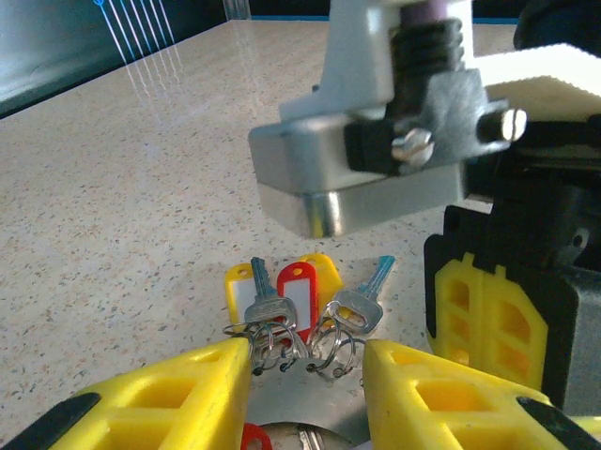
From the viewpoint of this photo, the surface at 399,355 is 7.9 centimeters away.
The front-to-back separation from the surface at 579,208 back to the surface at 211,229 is 15.7 centimeters.
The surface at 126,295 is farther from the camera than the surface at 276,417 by 6.6 centimeters.
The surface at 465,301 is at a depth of 11.9 centimeters.
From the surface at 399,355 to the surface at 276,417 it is 8.1 centimeters.
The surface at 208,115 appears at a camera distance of 37.8 centimeters.
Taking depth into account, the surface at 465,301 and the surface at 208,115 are 32.9 centimeters apart.
